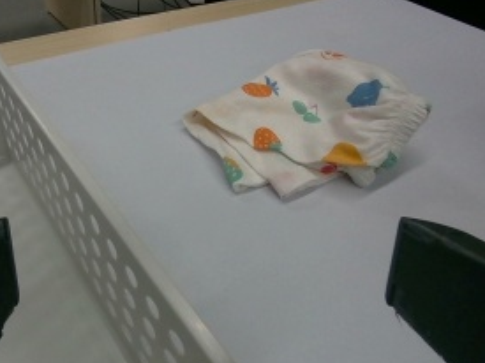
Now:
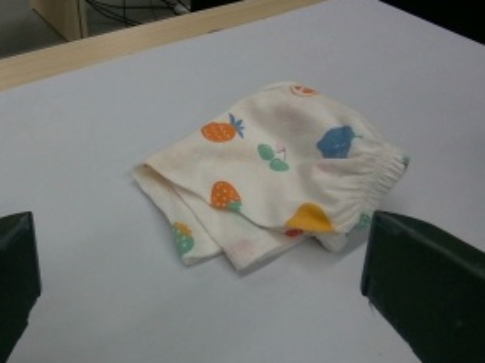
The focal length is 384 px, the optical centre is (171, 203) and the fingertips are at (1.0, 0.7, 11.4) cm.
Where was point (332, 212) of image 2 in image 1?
[364, 148]
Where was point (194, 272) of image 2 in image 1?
[244, 198]
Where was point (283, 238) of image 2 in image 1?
[319, 174]
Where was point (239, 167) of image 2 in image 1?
[277, 118]
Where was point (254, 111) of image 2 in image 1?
[288, 74]
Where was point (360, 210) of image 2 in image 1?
[388, 149]
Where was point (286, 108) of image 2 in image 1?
[318, 69]
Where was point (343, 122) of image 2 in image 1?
[371, 78]
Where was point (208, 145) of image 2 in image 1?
[249, 99]
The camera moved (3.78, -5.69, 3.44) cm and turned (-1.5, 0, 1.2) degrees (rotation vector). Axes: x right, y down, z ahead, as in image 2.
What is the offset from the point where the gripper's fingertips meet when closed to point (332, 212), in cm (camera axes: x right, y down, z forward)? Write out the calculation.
Match in image 1: (364, 148)
Lens distortion: small
Without the rotation = (364, 148) rotated by (1.5, 0, -1.2) degrees = (364, 134)
Parallax in y = 134 - 212 = -78 px
Pixels from centre = 134 - 203 = -69 px
Depth = (focal length * move down - pixels from centre * move ahead) / parallax = (384 * (-5.69) - (-69) * 3.44) / (-78) = (-2184.96 - (-237.36)) / (-78) = -1947.6 / (-78) = 25.0 cm
Right of the camera = (x - centre x) * depth / focal length = (332 - 171) * 25.0 / 384 = 10.5 cm
Down from the camera = (y - centre y) * depth / focal length = (212 - 203) * 25.0 / 384 = 0.6 cm
From the fingertips = (right, down, depth) - fingertips = (10.5, 0.6, 25.0) - (1.0, 0.7, 11.4) = (9.5, -0.1, 13.6) cm
Is that point where the fingertips would close? no
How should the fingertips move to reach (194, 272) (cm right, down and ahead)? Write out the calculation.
Match in image 1: (244, 198)
Lens distortion: small
Without the rotation = (244, 198) rotated by (1.5, 0, -1.2) degrees = (244, 186)
Parallax in y = 186 - 272 = -86 px
Pixels from centre = 186 - 203 = -17 px
Depth = (focal length * move down - pixels from centre * move ahead) / parallax = (384 * (-5.69) - (-17) * 3.44) / (-86) = (-2184.96 - (-58.48)) / (-86) = -2126.48 / (-86) = 24.7 cm
Right of the camera = (x - centre x) * depth / focal length = (194 - 171) * 24.7 / 384 = 1.5 cm
Down from the camera = (y - centre y) * depth / focal length = (272 - 203) * 24.7 / 384 = 4.4 cm
From the fingertips = (right, down, depth) - fingertips = (1.5, 4.4, 24.7) - (1.0, 0.7, 11.4) = (0.5, 3.7, 13.3) cm
Is that point where the fingertips would close? no
